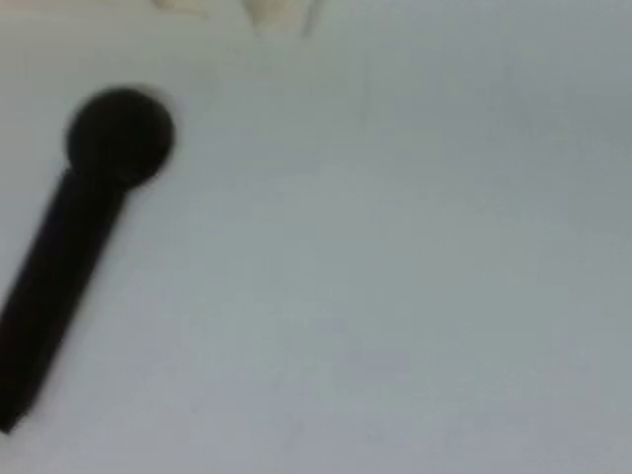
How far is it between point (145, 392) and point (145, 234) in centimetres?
4.8

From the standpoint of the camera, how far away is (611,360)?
0.311 meters

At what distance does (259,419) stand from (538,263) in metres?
0.087

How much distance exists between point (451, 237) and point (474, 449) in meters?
0.059

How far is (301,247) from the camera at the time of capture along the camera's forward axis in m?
0.343

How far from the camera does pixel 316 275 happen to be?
339 millimetres

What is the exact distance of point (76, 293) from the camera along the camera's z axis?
350mm

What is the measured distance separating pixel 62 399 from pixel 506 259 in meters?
0.131

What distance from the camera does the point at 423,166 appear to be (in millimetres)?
345

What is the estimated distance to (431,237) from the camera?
335 mm

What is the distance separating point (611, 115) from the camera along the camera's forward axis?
0.337 meters

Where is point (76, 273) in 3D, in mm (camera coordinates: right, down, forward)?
(-70, 11, 350)

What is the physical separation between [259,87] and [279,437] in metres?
0.109

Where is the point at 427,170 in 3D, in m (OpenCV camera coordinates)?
(0.032, -0.019, 0.344)

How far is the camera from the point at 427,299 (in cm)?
32.9

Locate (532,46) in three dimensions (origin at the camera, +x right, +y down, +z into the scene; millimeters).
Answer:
(64, -57, 352)

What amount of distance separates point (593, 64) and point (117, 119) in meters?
0.144

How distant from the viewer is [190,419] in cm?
33.1
